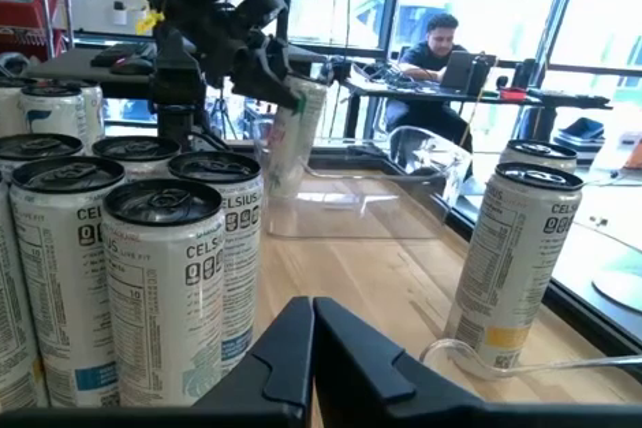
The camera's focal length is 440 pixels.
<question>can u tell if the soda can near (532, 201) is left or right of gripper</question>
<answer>I'm going with right.</answer>
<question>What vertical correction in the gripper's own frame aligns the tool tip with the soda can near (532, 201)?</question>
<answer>You'd move 2.0 centimetres down.</answer>
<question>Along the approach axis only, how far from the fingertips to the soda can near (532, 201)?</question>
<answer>17.2 centimetres ahead.</answer>
